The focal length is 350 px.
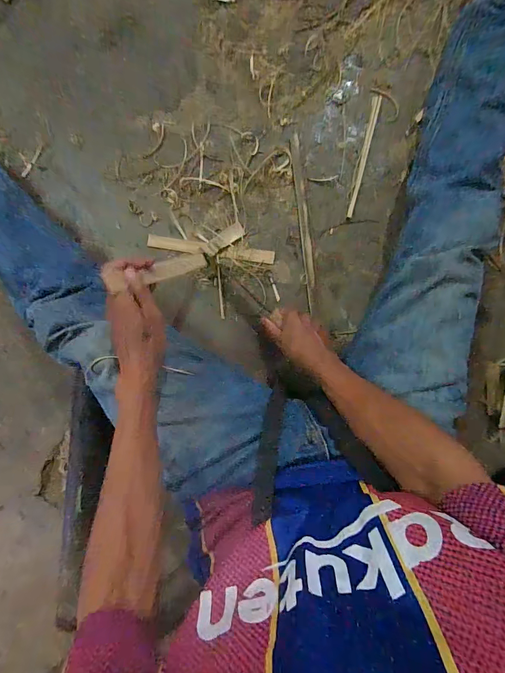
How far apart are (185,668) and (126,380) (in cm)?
27.0

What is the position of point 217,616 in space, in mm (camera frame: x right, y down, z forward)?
(-28, 223, 276)

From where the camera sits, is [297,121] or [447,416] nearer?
[447,416]

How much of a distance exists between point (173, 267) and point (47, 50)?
0.481 meters

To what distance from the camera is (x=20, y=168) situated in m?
0.668

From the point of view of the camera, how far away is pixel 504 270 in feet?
2.060

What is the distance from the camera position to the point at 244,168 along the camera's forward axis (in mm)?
651

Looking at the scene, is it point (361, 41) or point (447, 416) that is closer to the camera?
point (447, 416)

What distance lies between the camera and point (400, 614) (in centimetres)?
21.5

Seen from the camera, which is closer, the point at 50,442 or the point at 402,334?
the point at 402,334

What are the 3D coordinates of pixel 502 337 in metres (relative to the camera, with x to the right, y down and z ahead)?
(0.460, 0.002, 0.633)

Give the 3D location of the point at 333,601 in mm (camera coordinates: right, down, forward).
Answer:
(57, 185, 239)

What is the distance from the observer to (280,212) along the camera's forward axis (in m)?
0.652

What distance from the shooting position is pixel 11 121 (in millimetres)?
684

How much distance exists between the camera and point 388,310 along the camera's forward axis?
19.35 inches

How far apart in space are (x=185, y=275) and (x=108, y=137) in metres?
0.298

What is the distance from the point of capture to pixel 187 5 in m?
0.664

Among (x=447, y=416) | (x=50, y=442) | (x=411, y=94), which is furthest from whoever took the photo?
(x=50, y=442)

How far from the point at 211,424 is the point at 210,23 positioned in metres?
0.725

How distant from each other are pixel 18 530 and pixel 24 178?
0.694 meters

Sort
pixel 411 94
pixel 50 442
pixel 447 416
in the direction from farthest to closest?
pixel 50 442 > pixel 411 94 > pixel 447 416

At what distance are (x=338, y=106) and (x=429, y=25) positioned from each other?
0.214 m

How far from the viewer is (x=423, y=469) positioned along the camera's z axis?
32.0 cm
